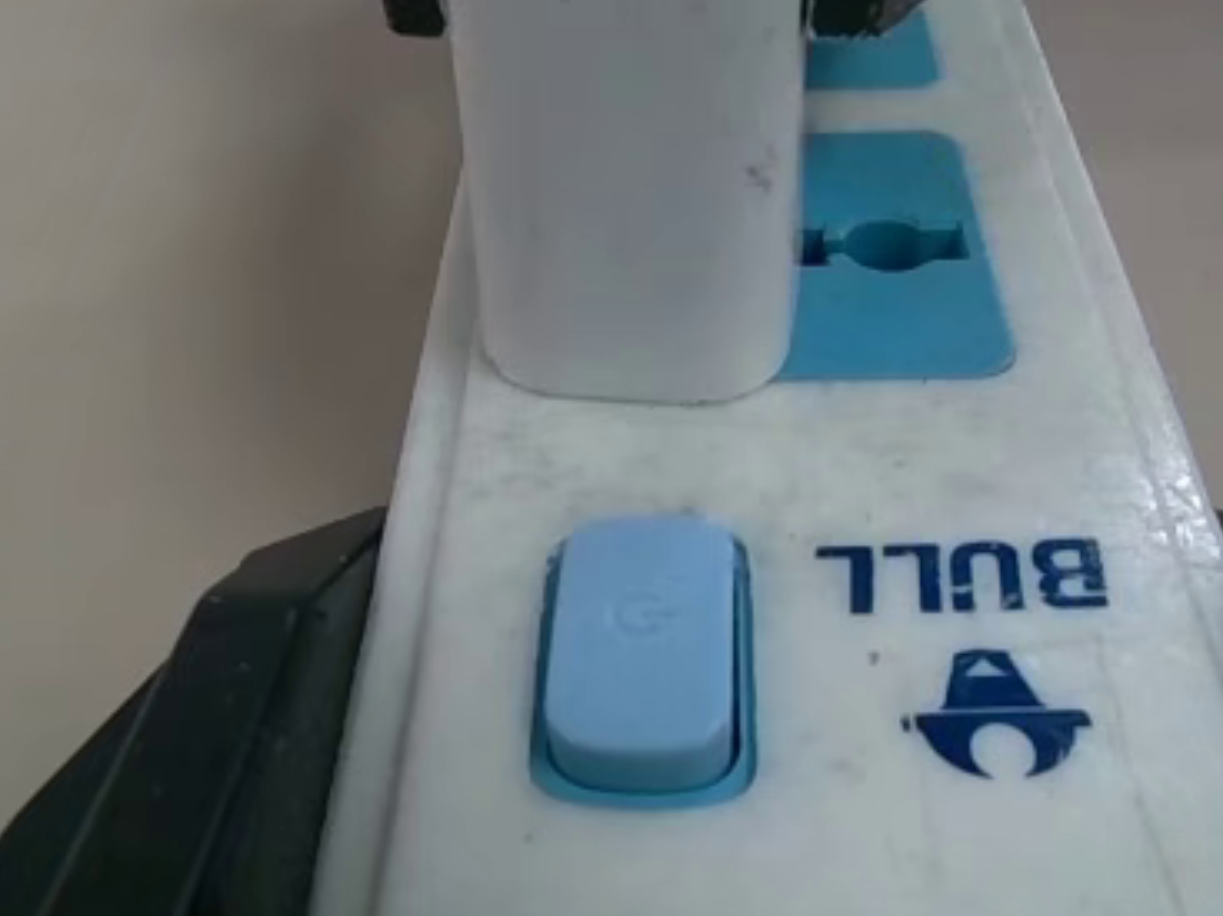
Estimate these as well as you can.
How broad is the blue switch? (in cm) Approximately 1.2 centimetres.
